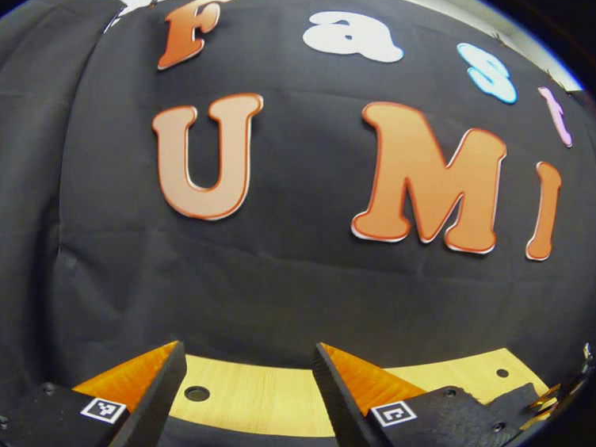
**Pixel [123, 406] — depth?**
47 millimeters

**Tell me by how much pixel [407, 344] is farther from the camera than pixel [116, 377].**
422 millimeters

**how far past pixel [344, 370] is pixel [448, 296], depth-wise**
366 millimeters

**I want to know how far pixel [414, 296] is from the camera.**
482 millimeters

